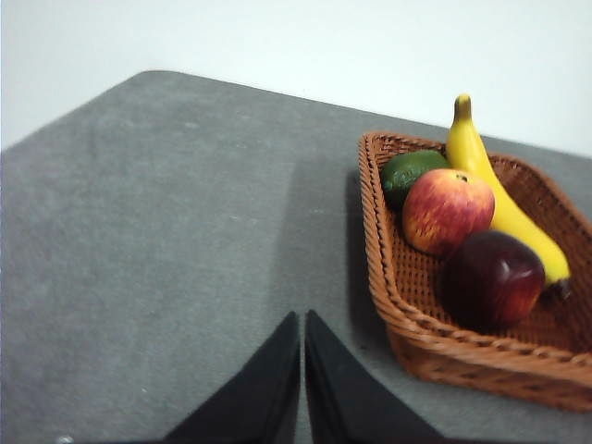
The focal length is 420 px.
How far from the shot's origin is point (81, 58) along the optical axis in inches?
27.18

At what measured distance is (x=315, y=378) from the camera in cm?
9.6

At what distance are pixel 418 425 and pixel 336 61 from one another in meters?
0.674

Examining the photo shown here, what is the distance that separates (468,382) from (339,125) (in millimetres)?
452

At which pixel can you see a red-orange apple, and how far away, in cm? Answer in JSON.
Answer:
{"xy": [448, 209], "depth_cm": 32.4}

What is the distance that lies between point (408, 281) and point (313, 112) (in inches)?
15.80

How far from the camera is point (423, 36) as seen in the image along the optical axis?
2.139ft

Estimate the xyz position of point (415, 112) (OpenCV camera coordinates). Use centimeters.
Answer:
(19.1, -18.7, 71.3)

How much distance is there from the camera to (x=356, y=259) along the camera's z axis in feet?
1.161

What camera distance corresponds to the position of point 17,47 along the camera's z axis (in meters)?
0.681

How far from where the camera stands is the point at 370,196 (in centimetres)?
32.1

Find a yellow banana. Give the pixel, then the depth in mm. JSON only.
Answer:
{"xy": [514, 219], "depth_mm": 357}

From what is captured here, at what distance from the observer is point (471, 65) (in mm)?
670

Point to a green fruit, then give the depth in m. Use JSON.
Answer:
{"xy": [413, 171], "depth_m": 0.385}

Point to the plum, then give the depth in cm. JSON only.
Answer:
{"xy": [493, 278], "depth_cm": 26.8}

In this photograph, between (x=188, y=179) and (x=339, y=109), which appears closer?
(x=188, y=179)

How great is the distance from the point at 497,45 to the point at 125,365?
67.9cm

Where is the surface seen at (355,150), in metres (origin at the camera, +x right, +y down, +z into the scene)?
(0.070, -0.097, 0.560)

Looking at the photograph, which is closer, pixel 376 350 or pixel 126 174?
pixel 376 350

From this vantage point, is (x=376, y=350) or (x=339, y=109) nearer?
(x=376, y=350)

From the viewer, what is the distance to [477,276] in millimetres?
275
